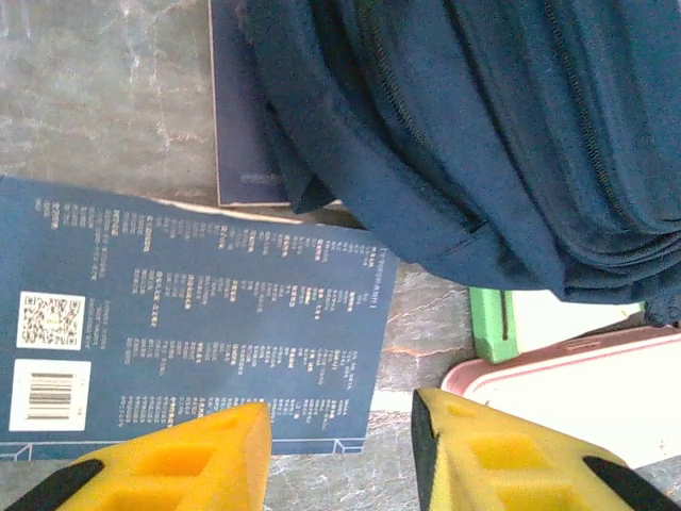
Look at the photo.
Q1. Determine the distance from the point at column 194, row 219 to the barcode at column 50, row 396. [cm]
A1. Straight line: 10.3 cm.

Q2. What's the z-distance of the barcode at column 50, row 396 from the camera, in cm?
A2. Around 18.8 cm.

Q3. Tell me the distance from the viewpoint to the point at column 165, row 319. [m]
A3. The camera is 0.197 m from the point at column 165, row 319.

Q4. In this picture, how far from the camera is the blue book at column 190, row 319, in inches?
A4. 7.9 in from the camera.

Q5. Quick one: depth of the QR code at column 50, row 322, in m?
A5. The depth is 0.184 m.

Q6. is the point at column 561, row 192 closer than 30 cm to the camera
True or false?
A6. True

